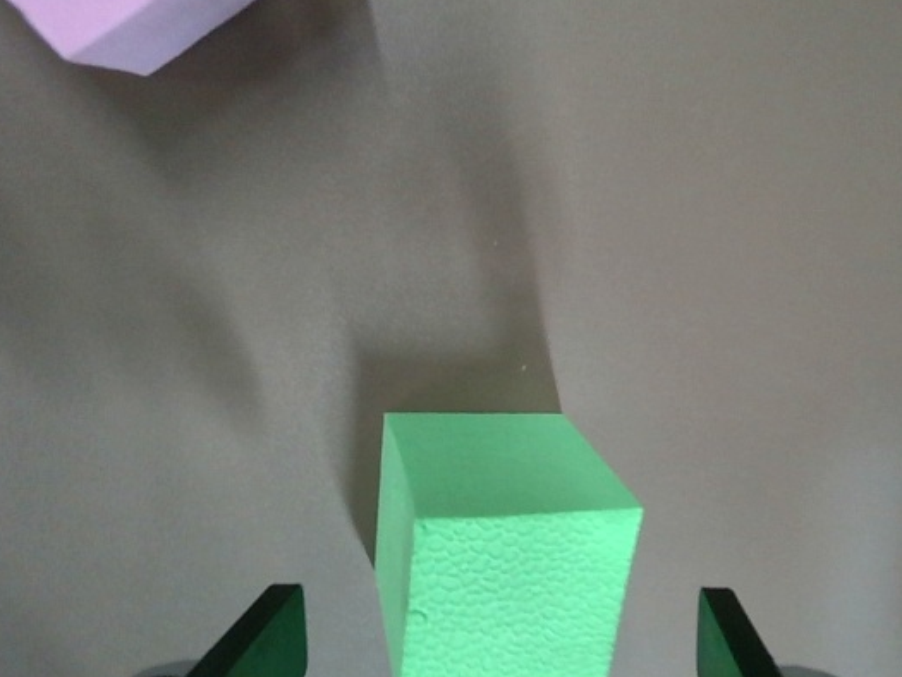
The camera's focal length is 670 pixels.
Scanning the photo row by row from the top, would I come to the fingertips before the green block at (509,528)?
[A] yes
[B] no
[B] no
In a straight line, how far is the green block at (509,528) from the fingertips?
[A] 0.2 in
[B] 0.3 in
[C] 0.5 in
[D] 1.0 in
[D] 1.0 in
